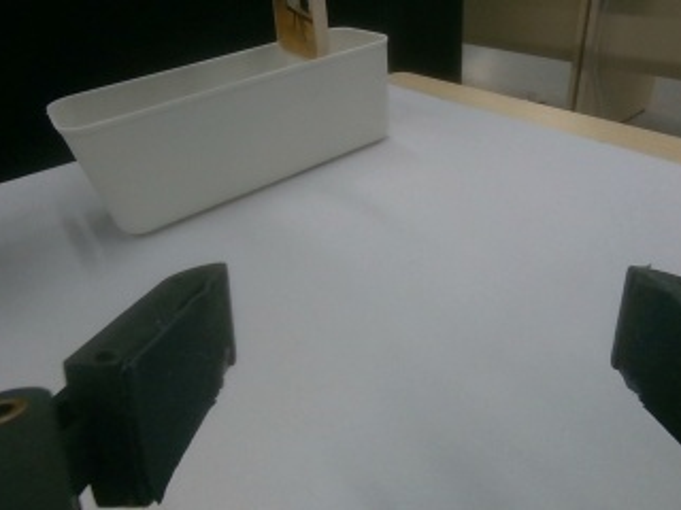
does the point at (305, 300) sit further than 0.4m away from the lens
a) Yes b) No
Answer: b) No
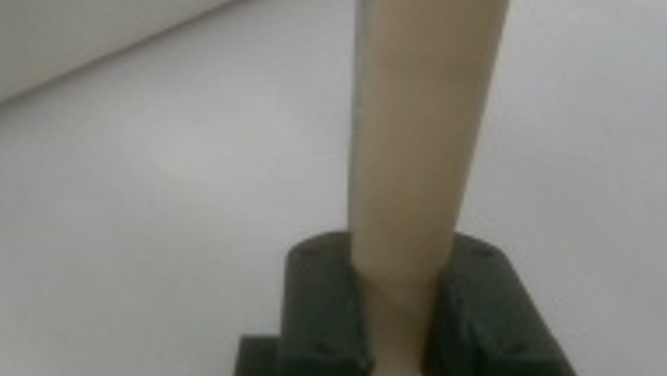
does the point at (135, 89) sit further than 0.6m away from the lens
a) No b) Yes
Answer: a) No
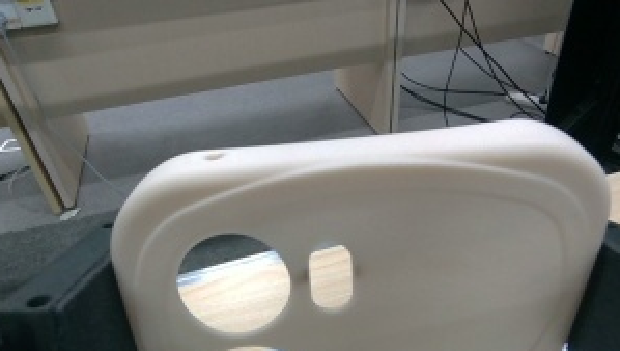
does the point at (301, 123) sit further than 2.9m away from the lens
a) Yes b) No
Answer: b) No
